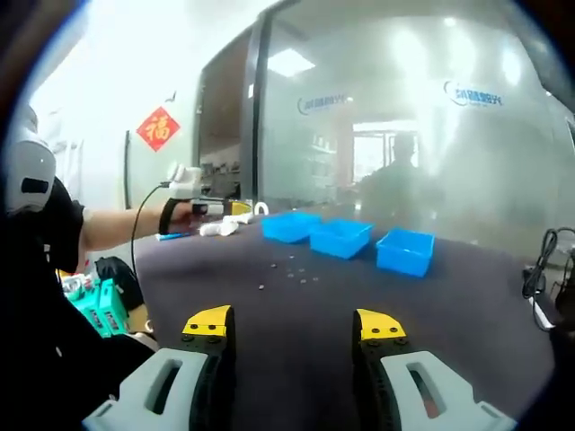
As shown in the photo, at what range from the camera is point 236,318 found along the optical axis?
21.8cm

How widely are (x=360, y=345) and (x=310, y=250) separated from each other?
16.04 inches

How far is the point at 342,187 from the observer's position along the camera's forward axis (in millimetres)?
727

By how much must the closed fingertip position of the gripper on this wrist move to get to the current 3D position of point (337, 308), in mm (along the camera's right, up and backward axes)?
(45, -67, -116)

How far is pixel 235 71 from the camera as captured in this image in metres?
1.083

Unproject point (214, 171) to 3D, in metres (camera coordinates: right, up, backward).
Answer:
(-0.714, 0.423, -1.488)

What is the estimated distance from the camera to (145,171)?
1.231 m

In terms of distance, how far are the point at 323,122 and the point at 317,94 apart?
0.146 m

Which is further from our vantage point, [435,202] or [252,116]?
[252,116]

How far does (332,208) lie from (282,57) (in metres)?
0.878

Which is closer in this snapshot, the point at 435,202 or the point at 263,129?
the point at 435,202

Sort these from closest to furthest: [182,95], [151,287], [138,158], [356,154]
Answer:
1. [151,287]
2. [356,154]
3. [138,158]
4. [182,95]

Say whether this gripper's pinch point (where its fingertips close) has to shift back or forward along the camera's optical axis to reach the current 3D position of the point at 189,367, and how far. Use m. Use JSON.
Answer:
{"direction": "back", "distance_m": 0.084}

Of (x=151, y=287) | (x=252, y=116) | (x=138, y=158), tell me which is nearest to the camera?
(x=151, y=287)

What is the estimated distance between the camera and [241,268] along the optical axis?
1.210 feet

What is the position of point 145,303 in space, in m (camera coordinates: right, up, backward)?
(-0.240, -0.130, -0.210)

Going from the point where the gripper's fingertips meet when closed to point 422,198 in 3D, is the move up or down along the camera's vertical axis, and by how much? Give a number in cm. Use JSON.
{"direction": "up", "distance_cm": 13.1}

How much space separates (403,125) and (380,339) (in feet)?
2.240

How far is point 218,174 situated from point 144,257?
121.3 centimetres

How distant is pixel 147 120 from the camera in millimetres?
1118

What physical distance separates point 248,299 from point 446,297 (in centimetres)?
32.0

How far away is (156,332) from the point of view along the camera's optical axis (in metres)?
0.159

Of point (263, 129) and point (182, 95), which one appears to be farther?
point (182, 95)

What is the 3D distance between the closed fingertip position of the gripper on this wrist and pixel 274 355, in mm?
97

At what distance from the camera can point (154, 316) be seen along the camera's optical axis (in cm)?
18.7

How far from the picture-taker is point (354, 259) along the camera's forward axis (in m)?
0.410

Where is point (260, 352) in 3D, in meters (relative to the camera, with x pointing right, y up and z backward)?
(-0.040, -0.139, -0.164)
